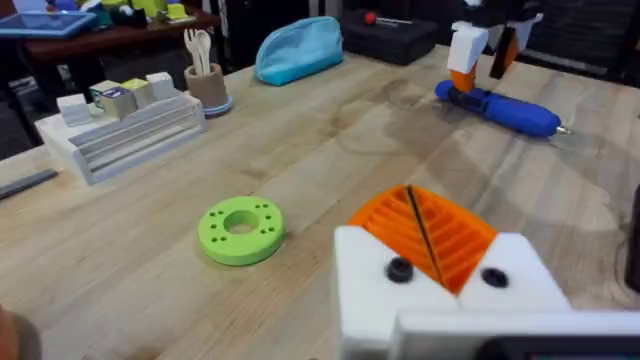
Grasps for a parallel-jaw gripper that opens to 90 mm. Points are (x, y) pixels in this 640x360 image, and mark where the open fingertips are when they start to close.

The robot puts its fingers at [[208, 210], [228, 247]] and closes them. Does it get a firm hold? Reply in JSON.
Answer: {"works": false, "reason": "finger_hits_object"}

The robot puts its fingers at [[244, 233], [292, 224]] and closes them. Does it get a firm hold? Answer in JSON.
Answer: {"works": true}

